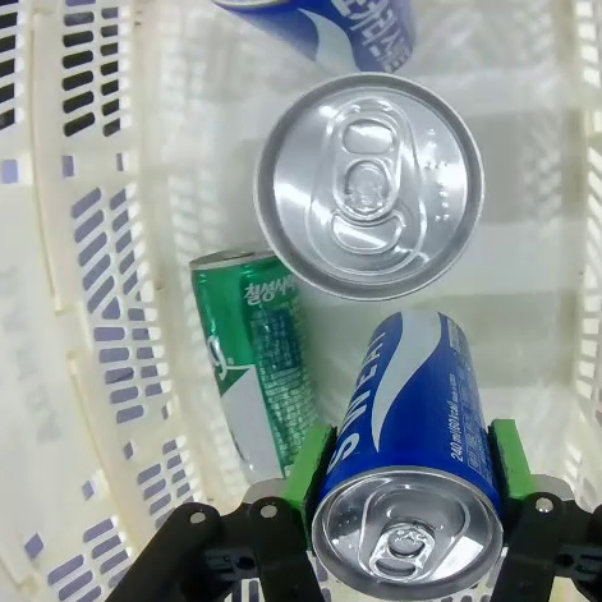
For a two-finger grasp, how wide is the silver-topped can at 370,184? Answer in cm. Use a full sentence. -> The physical width of the silver-topped can at 370,184 comes out to 5.1 centimetres.
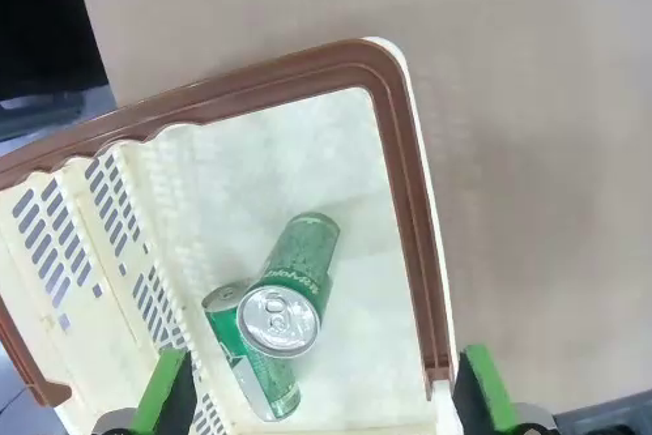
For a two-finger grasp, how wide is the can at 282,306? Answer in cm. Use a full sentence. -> The physical width of the can at 282,306 comes out to 4.6 centimetres.
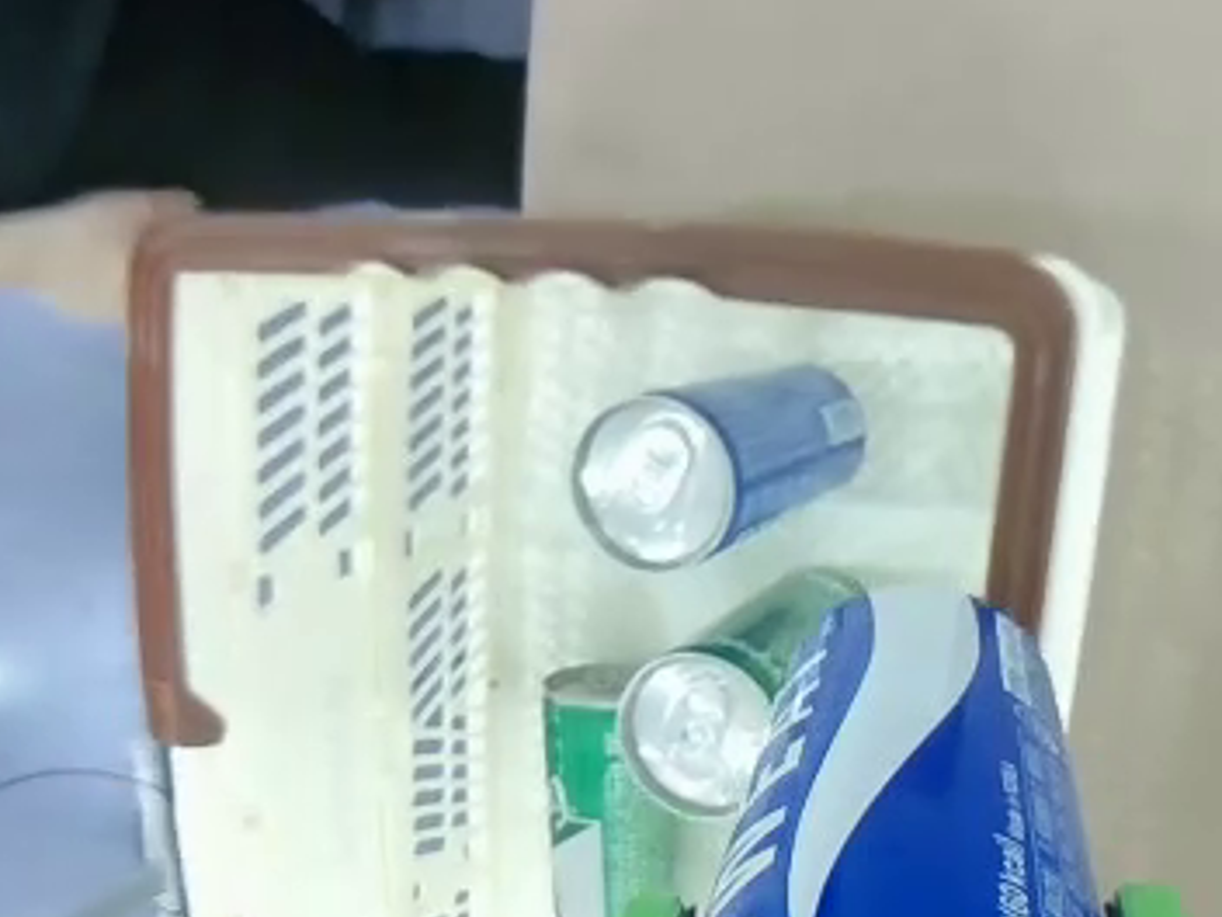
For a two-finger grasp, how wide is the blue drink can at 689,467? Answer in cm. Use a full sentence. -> The physical width of the blue drink can at 689,467 comes out to 4.5 centimetres.
